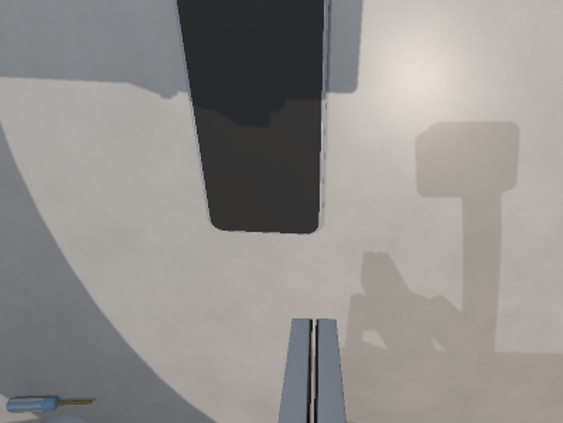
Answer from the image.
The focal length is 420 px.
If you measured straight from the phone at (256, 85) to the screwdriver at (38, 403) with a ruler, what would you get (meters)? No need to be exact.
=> approx 0.37m
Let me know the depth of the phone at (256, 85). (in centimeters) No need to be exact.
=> Looks like 23cm.
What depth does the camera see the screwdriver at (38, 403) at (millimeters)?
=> About 405mm from the camera.
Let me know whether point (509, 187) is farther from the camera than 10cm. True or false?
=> True.
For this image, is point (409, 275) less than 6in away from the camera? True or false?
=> False.
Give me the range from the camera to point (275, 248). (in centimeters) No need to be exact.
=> The depth is 29cm.
